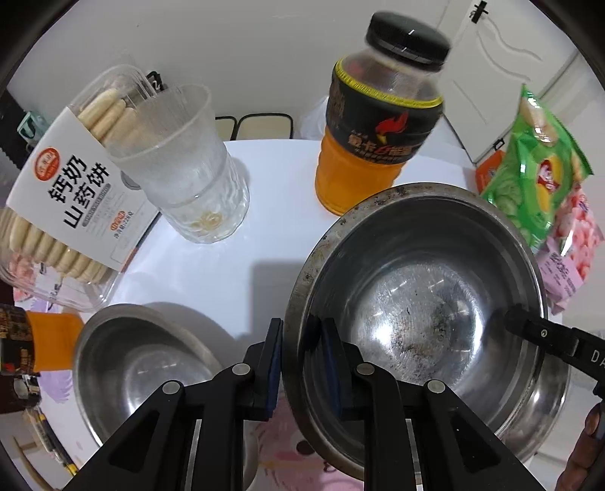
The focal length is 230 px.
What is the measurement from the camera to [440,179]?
227mm

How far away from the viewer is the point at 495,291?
13.6 centimetres

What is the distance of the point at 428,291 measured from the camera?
15.5cm

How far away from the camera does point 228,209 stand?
0.18 metres

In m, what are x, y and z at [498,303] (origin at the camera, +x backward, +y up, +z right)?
(-0.135, -0.030, 0.151)

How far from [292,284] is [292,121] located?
0.82 meters

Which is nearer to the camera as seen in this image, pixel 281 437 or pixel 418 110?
pixel 418 110

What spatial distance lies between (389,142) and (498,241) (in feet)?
0.35

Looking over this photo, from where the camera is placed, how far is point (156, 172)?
0.10 metres

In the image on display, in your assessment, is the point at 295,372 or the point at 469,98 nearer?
the point at 295,372

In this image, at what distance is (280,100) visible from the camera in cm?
71.2

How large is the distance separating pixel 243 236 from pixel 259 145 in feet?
0.35

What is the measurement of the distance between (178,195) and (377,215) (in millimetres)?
124

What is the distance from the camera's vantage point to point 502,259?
4.94 inches

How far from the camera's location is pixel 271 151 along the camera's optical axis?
223 millimetres

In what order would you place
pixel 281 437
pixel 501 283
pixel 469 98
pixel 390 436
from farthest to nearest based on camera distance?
pixel 469 98
pixel 281 437
pixel 501 283
pixel 390 436

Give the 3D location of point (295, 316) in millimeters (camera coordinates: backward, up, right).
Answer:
(-106, -23, -4)

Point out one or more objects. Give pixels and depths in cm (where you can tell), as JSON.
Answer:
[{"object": "smaller steel bowl", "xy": [139, 366], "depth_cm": 16.0}, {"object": "white table", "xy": [211, 264], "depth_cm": 19.5}, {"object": "orange drink bottle", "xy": [378, 129], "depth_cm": 9.8}, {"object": "large steel bowl", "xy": [419, 303], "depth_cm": 15.4}, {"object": "biscuit box", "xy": [63, 188]}, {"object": "ribbed glass", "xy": [189, 166]}]
